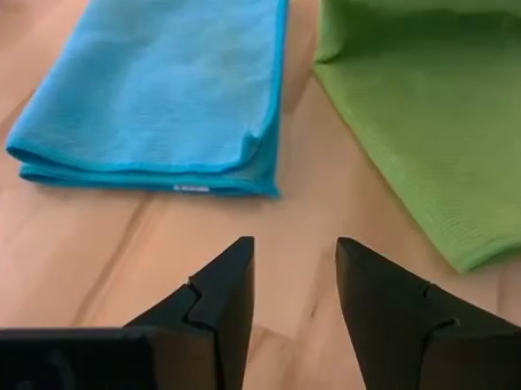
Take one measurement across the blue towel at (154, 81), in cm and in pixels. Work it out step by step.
Real size ≈ 14.4 cm
Edges: (47, 76), (279, 88)
Size in the image = √((279 − 47)² + (88 − 76)²) = 232 px
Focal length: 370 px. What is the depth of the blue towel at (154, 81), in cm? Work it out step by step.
Depth = focal length × real size / size in the image = 370 × 14.4 / 232 = 23.0 cm
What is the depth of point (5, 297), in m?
0.183
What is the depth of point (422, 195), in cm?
20.7
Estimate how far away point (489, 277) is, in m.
0.187
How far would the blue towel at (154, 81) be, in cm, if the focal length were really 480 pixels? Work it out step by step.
Depth = focal length × real size / size in the image = 480 × 14.4 / 232 = 29.8 cm
